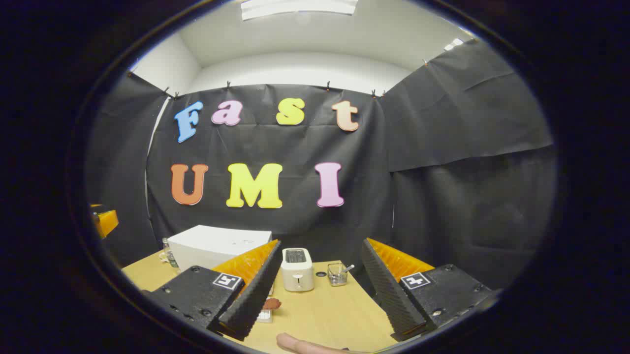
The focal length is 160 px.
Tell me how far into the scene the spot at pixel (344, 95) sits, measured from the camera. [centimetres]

108.2cm from the camera.

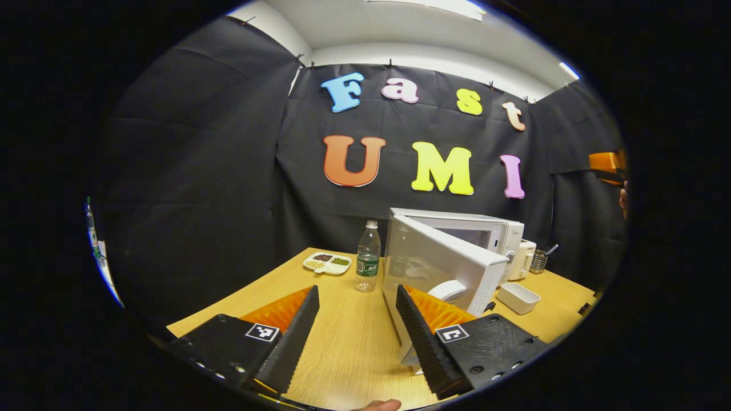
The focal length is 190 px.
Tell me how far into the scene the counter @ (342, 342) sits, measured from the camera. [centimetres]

23.2cm from the camera.

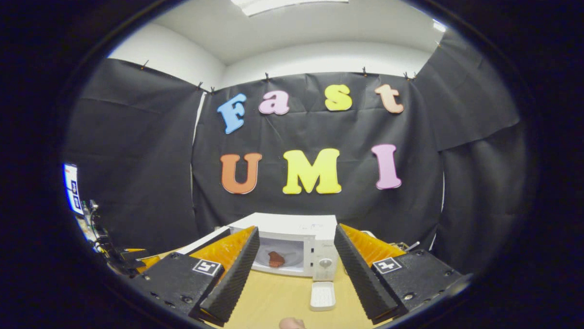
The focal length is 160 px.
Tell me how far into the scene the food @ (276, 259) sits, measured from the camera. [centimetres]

54.7cm from the camera.

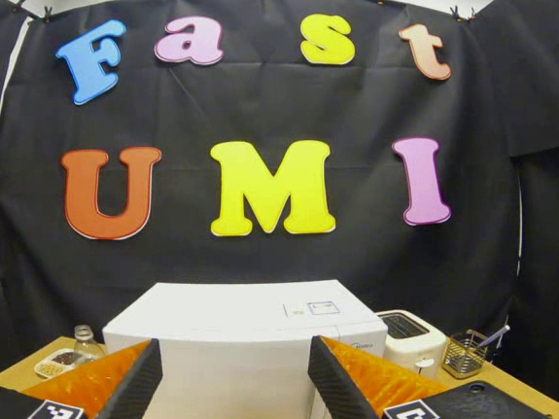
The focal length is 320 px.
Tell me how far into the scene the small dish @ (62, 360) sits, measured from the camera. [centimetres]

50.9cm from the camera.

